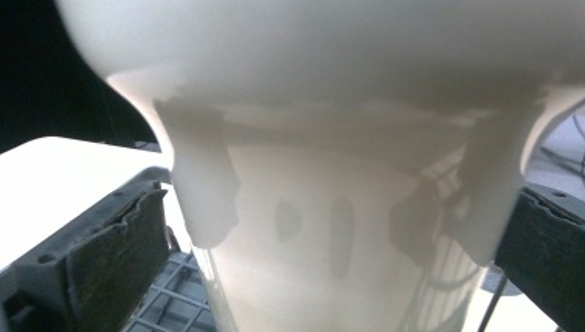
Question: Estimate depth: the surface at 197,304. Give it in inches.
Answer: Along the camera's viewing axis, the surface at 197,304 is 7.7 inches out.

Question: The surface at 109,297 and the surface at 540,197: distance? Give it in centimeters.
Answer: The vector from the surface at 109,297 to the surface at 540,197 has a length of 9.5 centimeters.

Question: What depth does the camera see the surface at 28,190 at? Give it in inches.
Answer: In camera coordinates, the surface at 28,190 has a depth of 14.3 inches.

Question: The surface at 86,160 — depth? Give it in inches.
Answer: Relative to the camera, the surface at 86,160 sits at a depth of 16.2 inches.

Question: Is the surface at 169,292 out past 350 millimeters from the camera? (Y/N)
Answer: N.

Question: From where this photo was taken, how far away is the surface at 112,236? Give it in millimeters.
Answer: The estimated depth of the surface at 112,236 from the camera is 68 millimeters.

